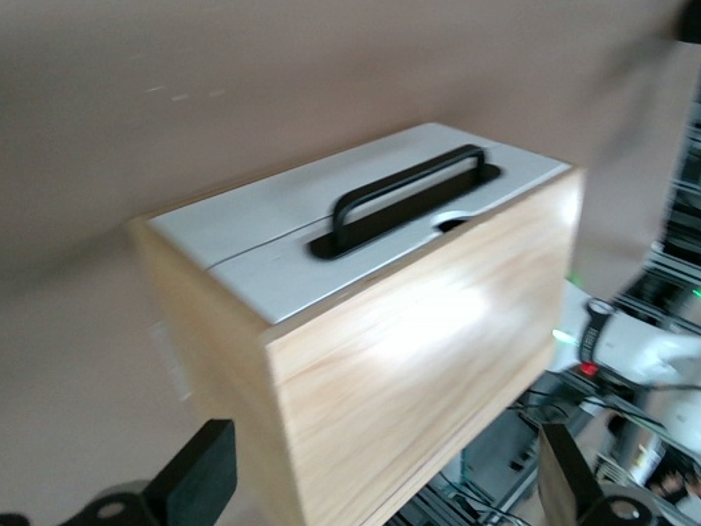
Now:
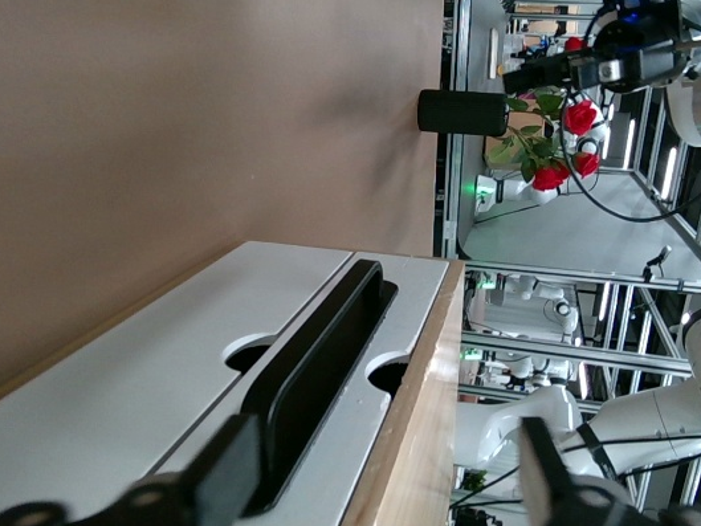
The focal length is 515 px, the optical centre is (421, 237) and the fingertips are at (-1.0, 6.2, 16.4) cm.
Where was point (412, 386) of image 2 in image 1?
[457, 232]
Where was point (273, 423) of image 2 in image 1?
[344, 222]
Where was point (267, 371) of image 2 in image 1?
[349, 193]
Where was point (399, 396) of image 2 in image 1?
[445, 235]
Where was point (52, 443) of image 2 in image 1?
[259, 205]
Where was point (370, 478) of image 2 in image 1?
[389, 266]
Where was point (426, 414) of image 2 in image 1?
[475, 258]
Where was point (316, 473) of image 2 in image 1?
[363, 255]
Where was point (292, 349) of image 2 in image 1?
[371, 186]
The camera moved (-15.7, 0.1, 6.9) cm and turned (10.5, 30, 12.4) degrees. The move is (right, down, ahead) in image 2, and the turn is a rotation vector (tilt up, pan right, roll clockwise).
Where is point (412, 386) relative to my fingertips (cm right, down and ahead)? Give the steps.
In image 1: (457, 232)
Lens distortion: small
Without the rotation = (457, 232) rotated by (-10.5, -30, -12.4) degrees = (179, 357)
Disparity in x = 179 - 412 = -233 px
Pixels from centre = 179 - 421 = -242 px
Depth = (focal length * move right - pixels from centre * move ahead) / disparity = (515 * (-15.7) - (-242) * 6.9) / (-233) = (-8085.5 - (-1669.8)) / (-233) = -6415.7 / (-233) = 27.5 cm
Right of the camera = (x - centre x) * depth / focal length = (412 - 421) * 27.5 / 515 = -0.5 cm
Down from the camera = (y - centre y) * depth / focal length = (386 - 237) * 27.5 / 515 = 8.0 cm
Offset = (right, down, depth) - fingertips = (-0.5, 8.0, 27.5) - (-1.0, 6.2, 16.4) = (0.5, 1.8, 11.1) cm
Would closing now pinch that exact spot? no
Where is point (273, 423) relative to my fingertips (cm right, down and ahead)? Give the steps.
In image 1: (344, 222)
Lens distortion: small
Without the rotation = (344, 222) rotated by (-10.5, -30, -12.4) degrees = (19, 385)
Disparity in x = 19 - 273 = -254 px
Pixels from centre = 19 - 421 = -402 px
Depth = (focal length * move right - pixels from centre * move ahead) / disparity = (515 * (-15.7) - (-402) * 6.9) / (-254) = (-8085.5 - (-2773.8)) / (-254) = -5311.7 / (-254) = 20.9 cm
Right of the camera = (x - centre x) * depth / focal length = (273 - 421) * 20.9 / 515 = -6.0 cm
Down from the camera = (y - centre y) * depth / focal length = (423 - 237) * 20.9 / 515 = 7.5 cm
Offset = (right, down, depth) - fingertips = (-6.0, 7.5, 20.9) - (-1.0, 6.2, 16.4) = (-5.0, 1.3, 4.5) cm
Would closing now pinch that exact spot? no
